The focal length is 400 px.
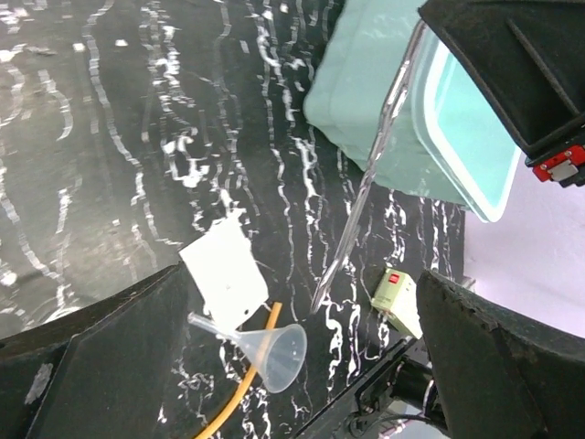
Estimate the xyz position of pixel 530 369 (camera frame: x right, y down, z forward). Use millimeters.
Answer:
(44, 28, 70)

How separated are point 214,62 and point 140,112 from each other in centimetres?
7.4

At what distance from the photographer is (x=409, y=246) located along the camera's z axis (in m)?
0.580

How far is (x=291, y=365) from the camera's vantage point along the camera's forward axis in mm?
360

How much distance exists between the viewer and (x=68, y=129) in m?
0.247

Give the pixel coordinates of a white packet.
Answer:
(226, 275)

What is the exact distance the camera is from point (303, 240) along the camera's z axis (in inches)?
16.27

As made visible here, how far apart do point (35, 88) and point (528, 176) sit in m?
0.683

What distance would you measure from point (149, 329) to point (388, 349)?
0.526 m

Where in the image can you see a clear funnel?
(277, 351)

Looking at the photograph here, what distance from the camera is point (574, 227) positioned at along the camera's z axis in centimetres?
62.1

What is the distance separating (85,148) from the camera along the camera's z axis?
0.256 m

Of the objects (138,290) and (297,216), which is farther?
(297,216)

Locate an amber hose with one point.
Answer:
[244, 388]

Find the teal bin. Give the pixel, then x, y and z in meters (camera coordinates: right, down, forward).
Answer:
(355, 110), at (0.052, -0.090, 0.325)

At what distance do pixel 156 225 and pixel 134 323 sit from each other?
20.6 centimetres

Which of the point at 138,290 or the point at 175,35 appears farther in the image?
the point at 175,35

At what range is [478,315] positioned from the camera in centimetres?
9.3

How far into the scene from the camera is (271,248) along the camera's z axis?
0.383 meters

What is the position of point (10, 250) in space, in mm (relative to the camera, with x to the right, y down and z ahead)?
(-166, 18, 235)

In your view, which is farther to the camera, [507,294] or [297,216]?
[507,294]
